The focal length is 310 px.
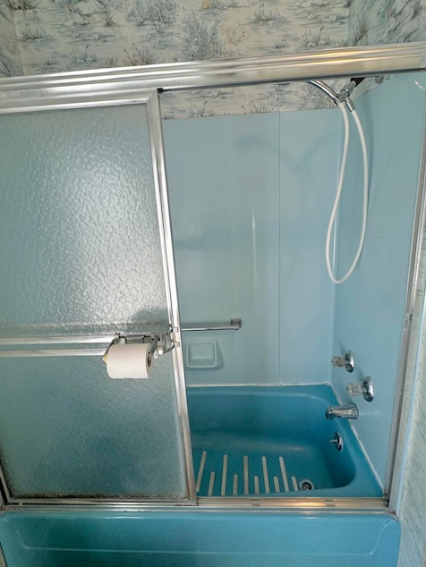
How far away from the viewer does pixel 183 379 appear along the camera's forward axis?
1031mm

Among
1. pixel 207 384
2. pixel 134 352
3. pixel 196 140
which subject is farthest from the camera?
pixel 207 384

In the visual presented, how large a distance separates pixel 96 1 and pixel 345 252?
1.67 meters

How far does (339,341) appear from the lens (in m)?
1.68

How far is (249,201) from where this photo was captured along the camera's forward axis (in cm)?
161

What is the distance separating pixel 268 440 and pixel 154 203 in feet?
5.06

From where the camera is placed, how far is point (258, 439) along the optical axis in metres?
1.83

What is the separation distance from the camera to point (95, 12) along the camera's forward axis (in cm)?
133

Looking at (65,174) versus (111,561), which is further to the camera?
(111,561)

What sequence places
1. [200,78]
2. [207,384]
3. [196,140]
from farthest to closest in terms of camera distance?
[207,384] > [196,140] > [200,78]

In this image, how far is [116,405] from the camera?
1102 millimetres

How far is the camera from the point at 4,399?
3.68 ft

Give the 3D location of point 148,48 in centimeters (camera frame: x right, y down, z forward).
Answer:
(-31, -113, 138)

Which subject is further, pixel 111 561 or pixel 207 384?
pixel 207 384

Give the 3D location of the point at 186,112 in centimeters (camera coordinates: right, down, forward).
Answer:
(-14, -89, 152)

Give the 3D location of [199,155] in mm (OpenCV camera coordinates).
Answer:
(-74, -685, 1572)

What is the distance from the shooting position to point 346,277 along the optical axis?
4.53 feet

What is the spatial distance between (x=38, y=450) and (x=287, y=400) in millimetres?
1262

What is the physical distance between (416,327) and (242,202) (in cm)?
101

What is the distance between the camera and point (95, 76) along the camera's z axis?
2.44 feet

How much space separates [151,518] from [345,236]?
55.6 inches

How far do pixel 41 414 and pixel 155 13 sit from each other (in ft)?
5.77
